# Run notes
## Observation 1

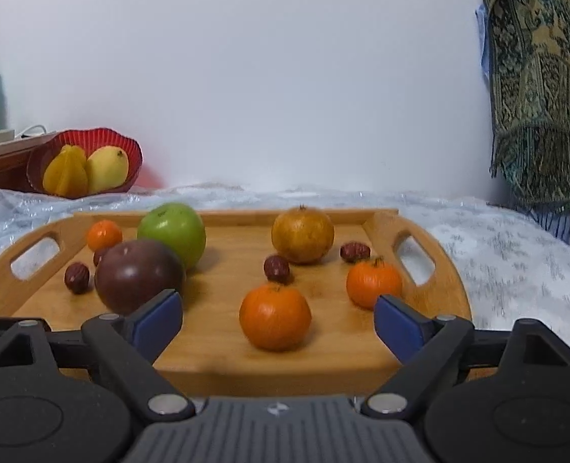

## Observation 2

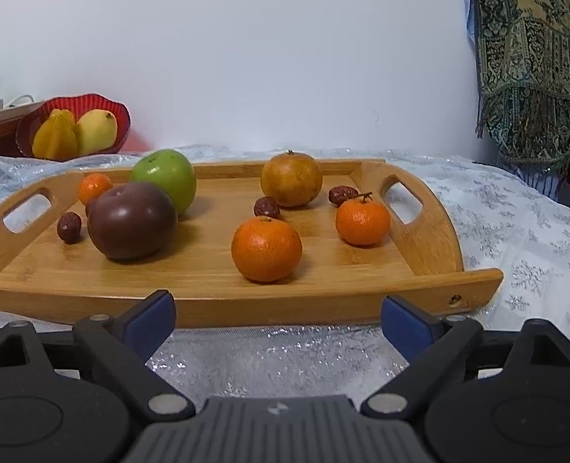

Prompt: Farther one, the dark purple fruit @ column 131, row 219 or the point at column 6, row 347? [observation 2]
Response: dark purple fruit @ column 131, row 219

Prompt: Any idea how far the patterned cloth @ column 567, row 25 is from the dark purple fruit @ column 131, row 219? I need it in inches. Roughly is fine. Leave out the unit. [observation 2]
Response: 34

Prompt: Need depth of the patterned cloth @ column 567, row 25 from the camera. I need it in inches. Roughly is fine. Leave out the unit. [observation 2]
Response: 21

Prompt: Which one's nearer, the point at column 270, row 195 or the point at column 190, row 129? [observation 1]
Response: point at column 270, row 195

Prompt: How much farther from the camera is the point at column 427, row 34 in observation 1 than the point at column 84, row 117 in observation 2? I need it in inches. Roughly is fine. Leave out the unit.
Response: 4

